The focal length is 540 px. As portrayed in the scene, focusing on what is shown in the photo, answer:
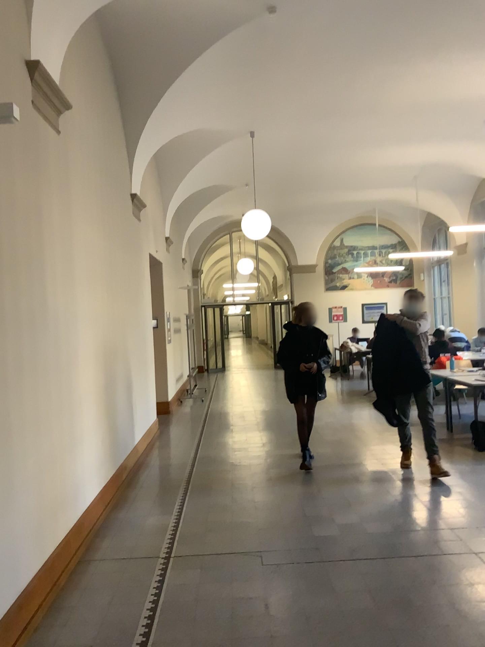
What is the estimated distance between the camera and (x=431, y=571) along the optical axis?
3299mm

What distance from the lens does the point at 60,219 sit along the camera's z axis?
375 cm

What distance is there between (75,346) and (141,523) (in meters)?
1.51

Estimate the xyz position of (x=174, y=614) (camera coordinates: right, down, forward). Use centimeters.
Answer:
(-37, 163, 294)

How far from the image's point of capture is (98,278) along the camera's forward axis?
4.80 metres

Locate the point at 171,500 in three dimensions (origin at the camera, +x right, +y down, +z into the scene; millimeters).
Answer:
(-619, 1634, 4777)

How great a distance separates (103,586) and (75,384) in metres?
1.38

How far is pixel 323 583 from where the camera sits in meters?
3.19

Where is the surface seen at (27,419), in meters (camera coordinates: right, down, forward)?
(-1.19, 0.57, 3.00)

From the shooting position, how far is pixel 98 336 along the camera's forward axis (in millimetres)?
4730

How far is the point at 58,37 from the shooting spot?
3592mm

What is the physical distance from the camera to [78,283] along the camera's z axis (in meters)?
4.12

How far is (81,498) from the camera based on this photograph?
3992mm

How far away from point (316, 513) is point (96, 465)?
1863mm

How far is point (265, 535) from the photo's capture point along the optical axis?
3936mm

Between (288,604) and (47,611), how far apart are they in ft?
4.44

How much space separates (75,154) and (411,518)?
3.88 m
